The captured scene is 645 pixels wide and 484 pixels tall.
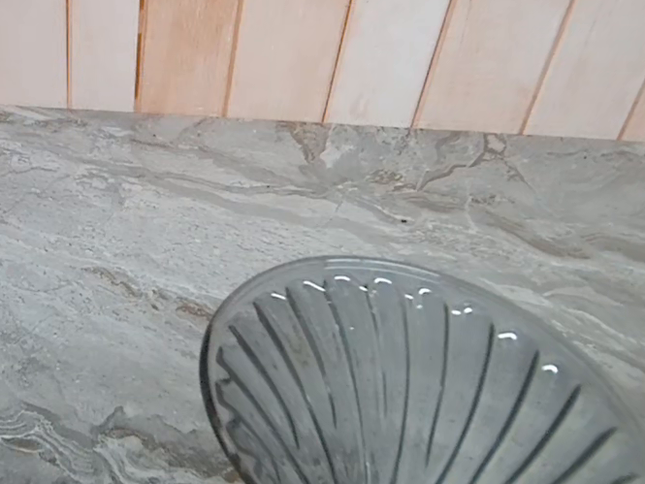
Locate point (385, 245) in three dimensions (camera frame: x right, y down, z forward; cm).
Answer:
(3.0, 0.3, 39.9)

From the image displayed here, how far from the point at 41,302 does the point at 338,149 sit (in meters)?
0.248

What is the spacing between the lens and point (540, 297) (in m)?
0.391

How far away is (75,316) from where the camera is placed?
29.2cm

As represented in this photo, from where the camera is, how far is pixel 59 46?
43.2cm

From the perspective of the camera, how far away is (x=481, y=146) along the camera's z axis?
0.523 meters

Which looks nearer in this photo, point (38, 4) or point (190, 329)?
point (190, 329)

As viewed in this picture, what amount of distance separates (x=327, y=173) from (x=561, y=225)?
0.443 feet

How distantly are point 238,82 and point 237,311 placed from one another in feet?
1.025

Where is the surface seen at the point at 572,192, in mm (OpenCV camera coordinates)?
(146, -29, 493)

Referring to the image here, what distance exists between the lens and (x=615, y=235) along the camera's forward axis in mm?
457

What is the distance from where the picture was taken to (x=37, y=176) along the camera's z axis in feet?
1.234

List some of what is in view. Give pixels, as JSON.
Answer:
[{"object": "grey dripper", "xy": [432, 441]}]

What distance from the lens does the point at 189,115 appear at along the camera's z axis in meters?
0.478

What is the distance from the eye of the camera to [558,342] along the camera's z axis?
22.1 centimetres

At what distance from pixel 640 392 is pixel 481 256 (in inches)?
3.73

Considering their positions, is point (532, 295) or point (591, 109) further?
point (591, 109)
